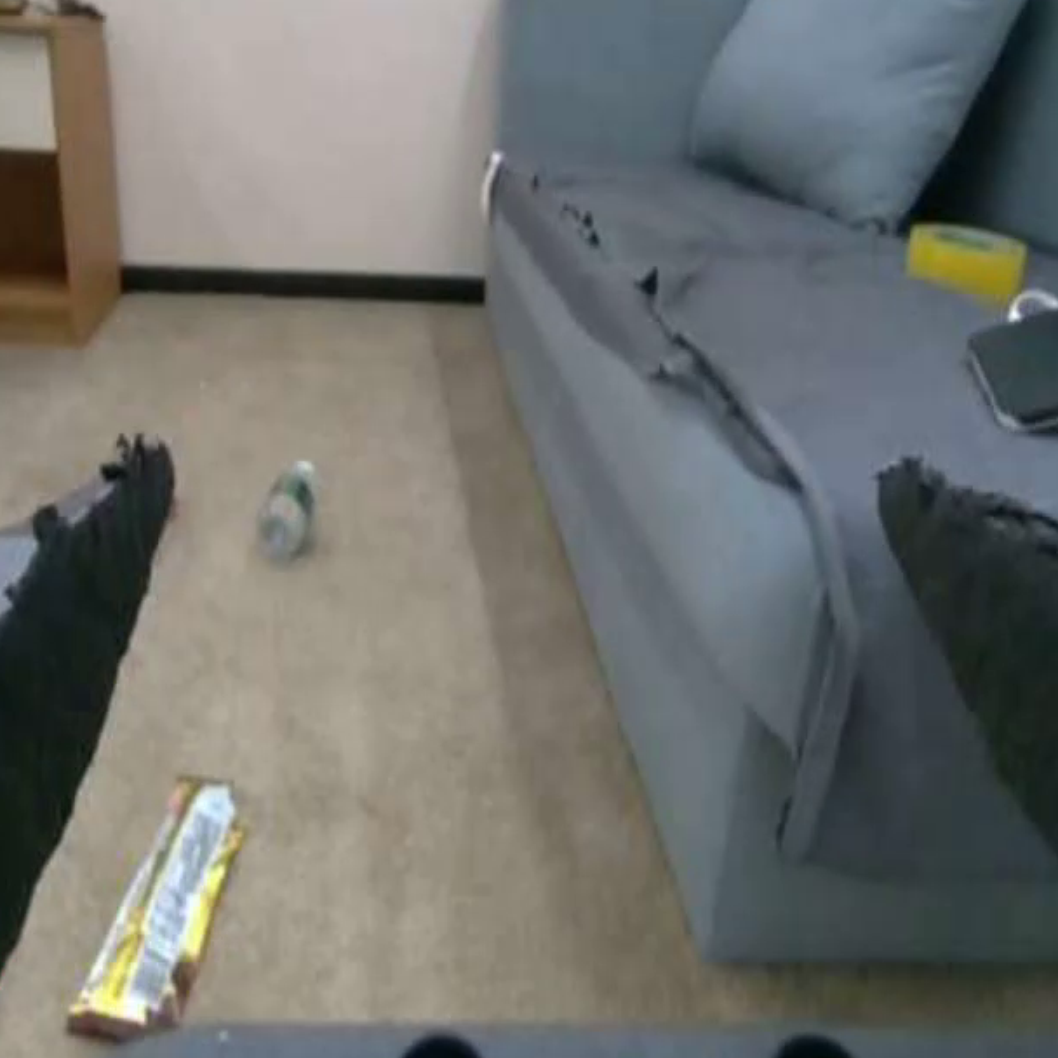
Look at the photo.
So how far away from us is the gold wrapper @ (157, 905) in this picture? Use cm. Somewhere near 63.6 cm.
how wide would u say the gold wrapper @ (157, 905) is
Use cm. roughly 7.2 cm
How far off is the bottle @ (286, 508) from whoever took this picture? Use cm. It's 105.2 cm away.
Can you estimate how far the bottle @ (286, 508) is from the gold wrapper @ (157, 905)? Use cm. About 46.8 cm, straight-line.
